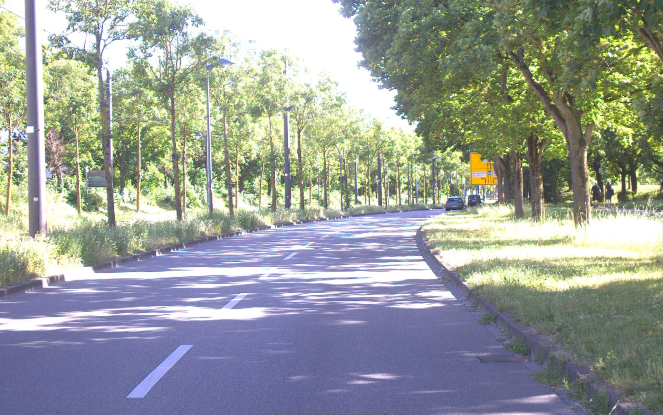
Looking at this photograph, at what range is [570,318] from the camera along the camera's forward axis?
38.8 ft

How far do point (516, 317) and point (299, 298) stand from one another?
4571mm

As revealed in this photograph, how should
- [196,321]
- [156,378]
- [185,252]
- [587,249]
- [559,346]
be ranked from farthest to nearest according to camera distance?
[185,252], [587,249], [196,321], [559,346], [156,378]

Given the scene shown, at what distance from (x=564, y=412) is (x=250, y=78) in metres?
40.6

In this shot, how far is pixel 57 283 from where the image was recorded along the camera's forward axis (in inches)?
753

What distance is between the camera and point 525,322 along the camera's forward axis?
12.4 m

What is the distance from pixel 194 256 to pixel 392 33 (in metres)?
7.95

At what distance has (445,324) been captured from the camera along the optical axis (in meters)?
13.6

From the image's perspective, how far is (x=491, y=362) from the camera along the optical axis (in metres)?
10.7

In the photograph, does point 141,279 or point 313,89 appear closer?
point 141,279

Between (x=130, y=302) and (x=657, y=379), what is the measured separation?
9484 mm

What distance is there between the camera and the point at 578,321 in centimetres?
1164

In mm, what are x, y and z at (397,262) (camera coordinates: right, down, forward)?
(1479, 1263, 25445)

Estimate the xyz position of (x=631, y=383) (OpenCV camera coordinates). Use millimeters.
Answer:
(2119, 1253, 8311)

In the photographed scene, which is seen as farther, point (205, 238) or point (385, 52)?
point (205, 238)

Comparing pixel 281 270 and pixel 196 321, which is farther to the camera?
pixel 281 270

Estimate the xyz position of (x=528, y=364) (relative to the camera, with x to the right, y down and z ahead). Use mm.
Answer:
(1784, 1432, 10596)

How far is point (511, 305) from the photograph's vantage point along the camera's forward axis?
13.8 metres

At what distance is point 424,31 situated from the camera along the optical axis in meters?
27.9

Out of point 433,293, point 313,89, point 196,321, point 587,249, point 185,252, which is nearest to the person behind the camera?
point 196,321

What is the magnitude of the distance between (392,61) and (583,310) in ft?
63.5

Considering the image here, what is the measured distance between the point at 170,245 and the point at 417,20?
8339mm

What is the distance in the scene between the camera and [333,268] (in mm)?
23509
